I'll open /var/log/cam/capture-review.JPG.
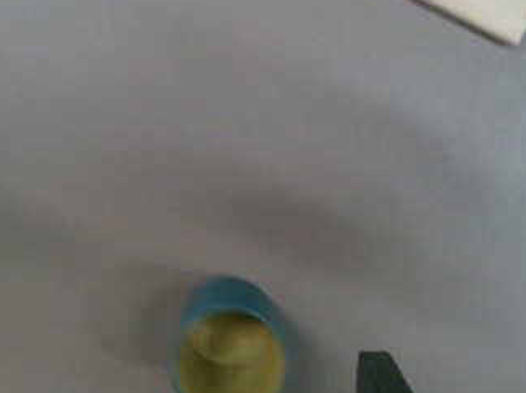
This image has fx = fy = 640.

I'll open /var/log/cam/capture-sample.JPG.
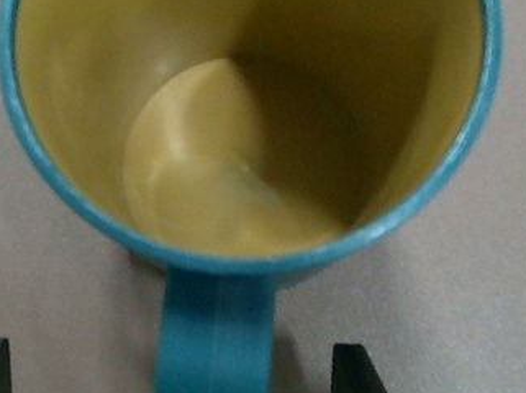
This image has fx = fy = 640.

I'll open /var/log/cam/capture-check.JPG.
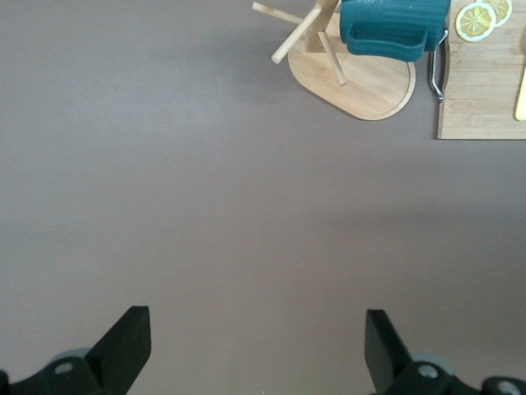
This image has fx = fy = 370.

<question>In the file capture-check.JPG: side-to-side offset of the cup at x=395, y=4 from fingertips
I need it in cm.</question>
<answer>11.4 cm to the right</answer>
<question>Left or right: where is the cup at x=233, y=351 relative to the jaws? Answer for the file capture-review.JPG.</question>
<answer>right</answer>
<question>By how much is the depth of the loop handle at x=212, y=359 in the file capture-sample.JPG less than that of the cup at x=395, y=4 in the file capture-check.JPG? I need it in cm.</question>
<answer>23.5 cm</answer>
